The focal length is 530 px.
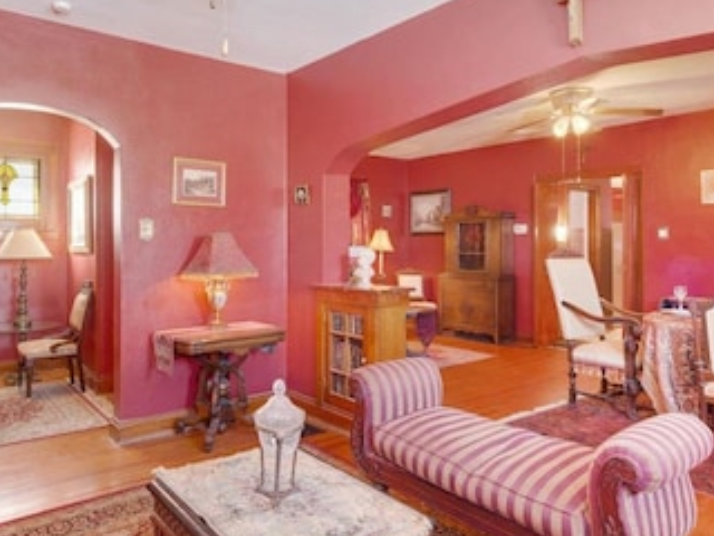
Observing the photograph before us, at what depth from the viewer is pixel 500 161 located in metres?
7.46

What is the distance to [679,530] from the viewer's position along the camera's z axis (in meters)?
2.11

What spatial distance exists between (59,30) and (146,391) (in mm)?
2480

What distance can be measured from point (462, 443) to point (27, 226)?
504 cm

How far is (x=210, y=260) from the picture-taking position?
3.60 metres

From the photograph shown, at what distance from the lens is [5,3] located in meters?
2.87

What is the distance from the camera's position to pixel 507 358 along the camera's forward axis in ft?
21.0

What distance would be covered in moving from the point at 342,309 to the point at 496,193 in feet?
14.1

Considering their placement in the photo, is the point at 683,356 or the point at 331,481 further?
the point at 683,356

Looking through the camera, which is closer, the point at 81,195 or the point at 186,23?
the point at 186,23

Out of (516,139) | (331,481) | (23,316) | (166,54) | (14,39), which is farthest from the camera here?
(516,139)

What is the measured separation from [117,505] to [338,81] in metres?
3.09

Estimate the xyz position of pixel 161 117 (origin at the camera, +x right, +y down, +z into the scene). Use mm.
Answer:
(-1421, -1086, 3631)

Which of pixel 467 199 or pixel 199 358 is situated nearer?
pixel 199 358

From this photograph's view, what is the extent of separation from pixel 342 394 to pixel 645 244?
428cm

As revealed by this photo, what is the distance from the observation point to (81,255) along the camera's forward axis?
5072 mm

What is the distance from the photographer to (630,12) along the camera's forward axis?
244 centimetres

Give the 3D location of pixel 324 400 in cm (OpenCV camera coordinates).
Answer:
(-28, 101, 411)

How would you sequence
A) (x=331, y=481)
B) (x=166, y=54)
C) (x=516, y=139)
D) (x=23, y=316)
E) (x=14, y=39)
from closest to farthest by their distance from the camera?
(x=331, y=481) < (x=14, y=39) < (x=166, y=54) < (x=23, y=316) < (x=516, y=139)

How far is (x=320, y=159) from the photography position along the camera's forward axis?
406 centimetres

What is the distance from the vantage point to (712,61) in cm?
420

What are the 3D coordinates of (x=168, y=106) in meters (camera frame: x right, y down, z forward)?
(-1.38, -1.18, 3.66)

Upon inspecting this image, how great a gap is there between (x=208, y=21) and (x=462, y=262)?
17.3 ft
